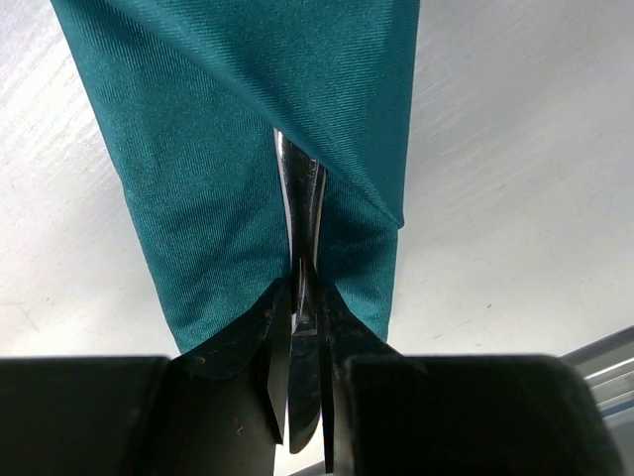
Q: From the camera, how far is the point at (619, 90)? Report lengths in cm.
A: about 12.8cm
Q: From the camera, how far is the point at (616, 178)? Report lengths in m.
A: about 0.151m
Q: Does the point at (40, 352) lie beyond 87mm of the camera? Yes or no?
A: yes
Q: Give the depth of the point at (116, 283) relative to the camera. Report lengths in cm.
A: about 15.6cm
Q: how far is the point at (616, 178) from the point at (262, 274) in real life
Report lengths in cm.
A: about 14.4cm
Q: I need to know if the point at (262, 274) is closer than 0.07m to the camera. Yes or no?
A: no
